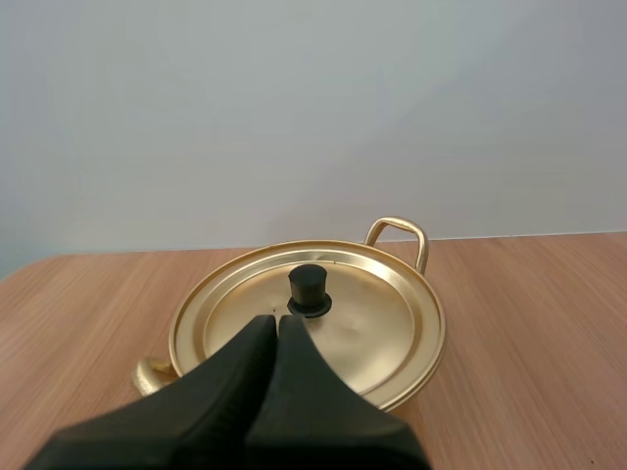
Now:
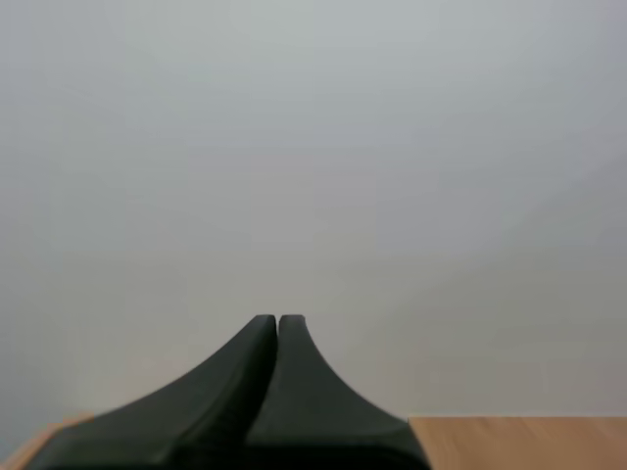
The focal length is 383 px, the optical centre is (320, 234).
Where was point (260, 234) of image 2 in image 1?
[228, 17]
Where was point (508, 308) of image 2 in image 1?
[537, 108]
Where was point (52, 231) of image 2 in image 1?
out of view
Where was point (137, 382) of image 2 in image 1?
[112, 219]
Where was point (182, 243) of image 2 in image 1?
[131, 36]
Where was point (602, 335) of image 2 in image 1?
out of view
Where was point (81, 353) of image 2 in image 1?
[43, 189]
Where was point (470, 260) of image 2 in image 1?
[496, 43]
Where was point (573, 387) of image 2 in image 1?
[598, 202]
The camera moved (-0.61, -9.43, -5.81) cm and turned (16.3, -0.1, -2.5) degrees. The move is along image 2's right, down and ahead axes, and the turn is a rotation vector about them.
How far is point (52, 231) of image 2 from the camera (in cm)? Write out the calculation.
Same point in image 1: out of view, so can't triangulate
Depth by eye ≈ 43.5 cm
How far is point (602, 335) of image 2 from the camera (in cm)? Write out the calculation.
Same point in image 1: out of view, so can't triangulate
Depth by eye ≈ 45.5 cm
